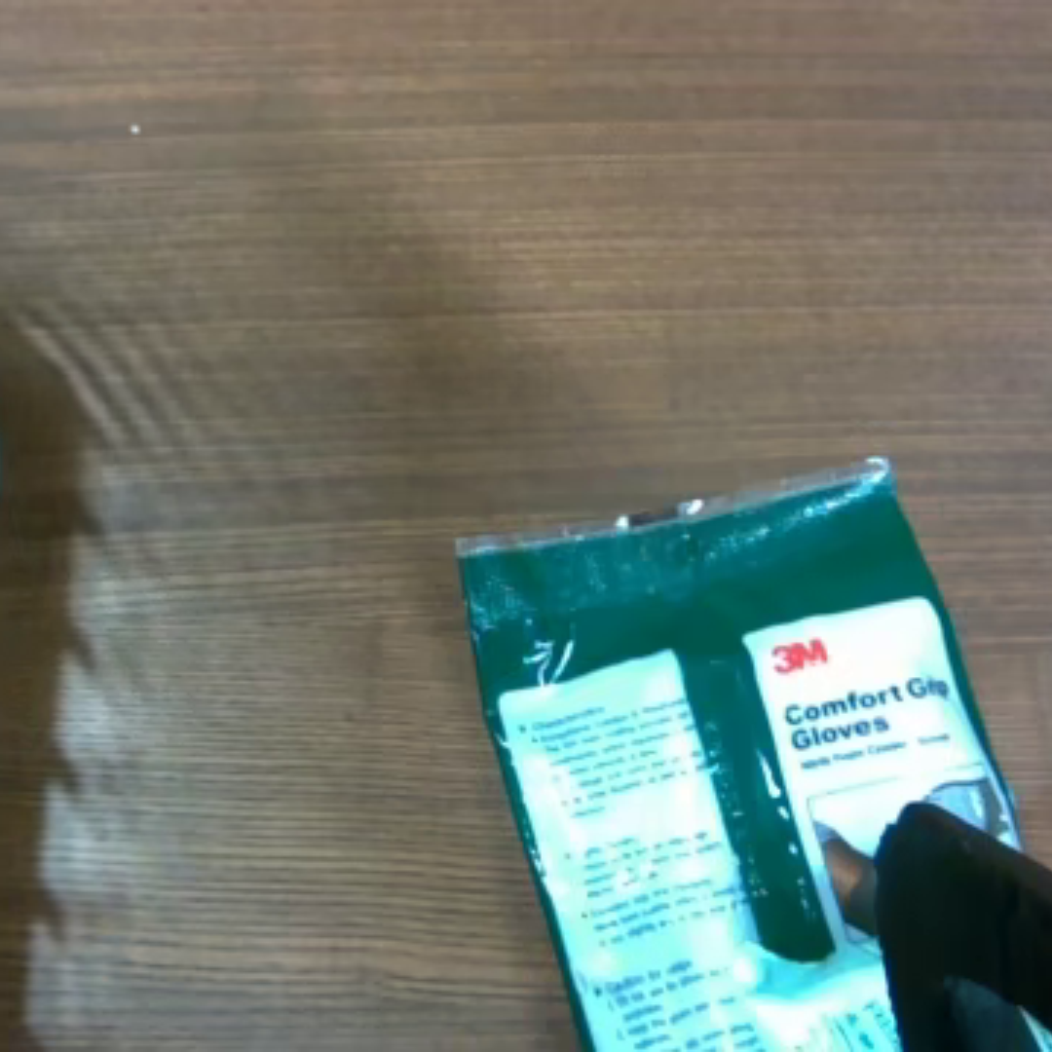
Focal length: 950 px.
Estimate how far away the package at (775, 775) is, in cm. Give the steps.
Actual size ≈ 12.9 cm
Edge pixels: (519, 826), (983, 734)
Apparent size = √((983 - 519)² + (826 - 734)²) = 473 px
Distance from the camera = focal length × actual size / apparent size = 950 × 12.9 / 473 = 25.9 cm
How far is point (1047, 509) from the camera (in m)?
0.29
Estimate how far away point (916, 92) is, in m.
0.33
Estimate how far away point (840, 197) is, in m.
0.32
